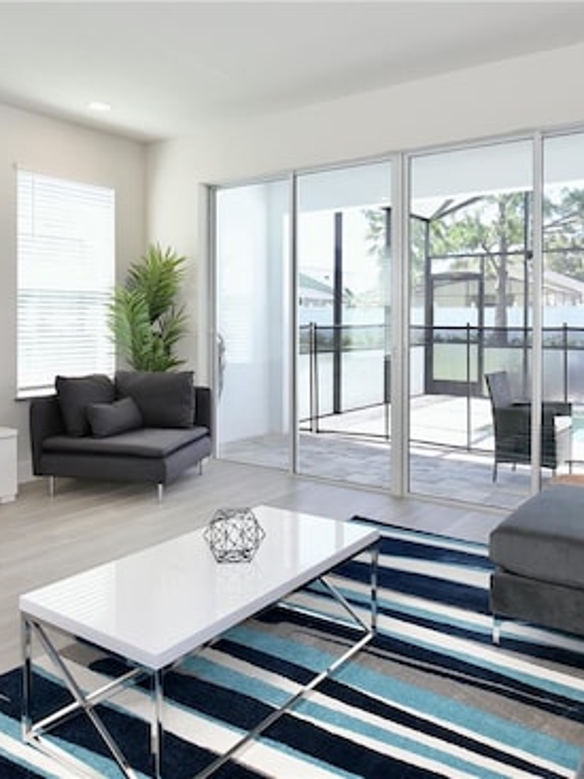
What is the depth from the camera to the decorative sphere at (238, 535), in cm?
250.2
